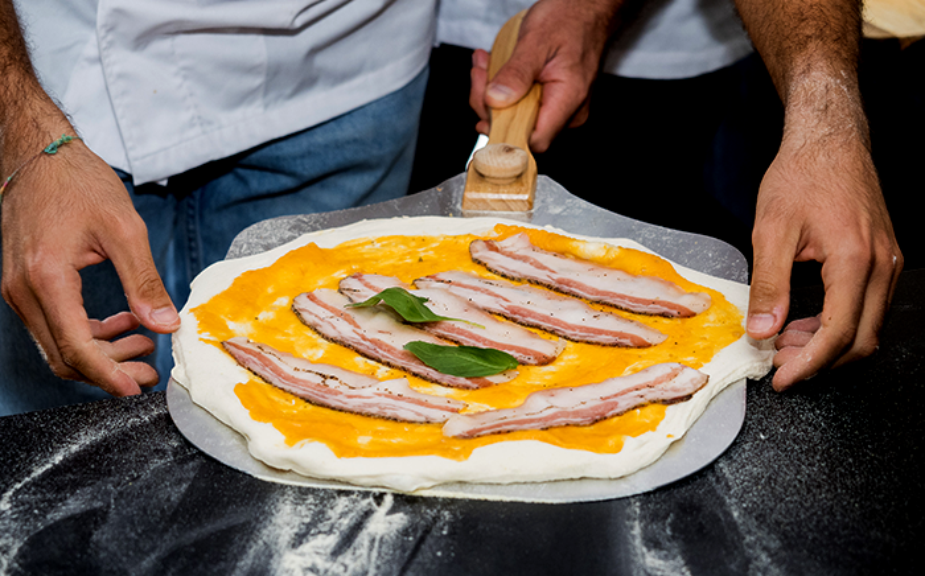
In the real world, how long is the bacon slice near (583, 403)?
0.138 m
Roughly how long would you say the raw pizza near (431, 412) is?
0.324 m
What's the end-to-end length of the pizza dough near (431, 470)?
0.287 m
